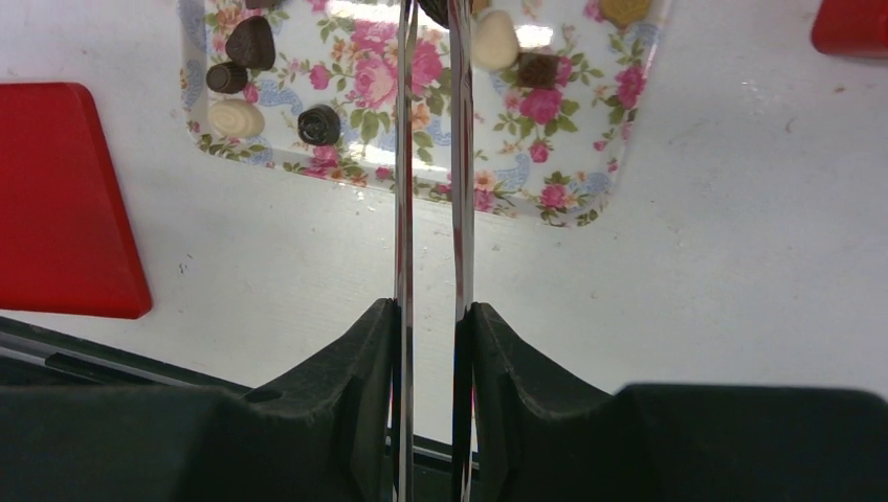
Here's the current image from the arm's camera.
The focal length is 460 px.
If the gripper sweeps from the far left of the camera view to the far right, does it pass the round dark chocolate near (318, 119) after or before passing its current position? before
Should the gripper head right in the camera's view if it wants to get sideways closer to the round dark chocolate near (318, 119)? no
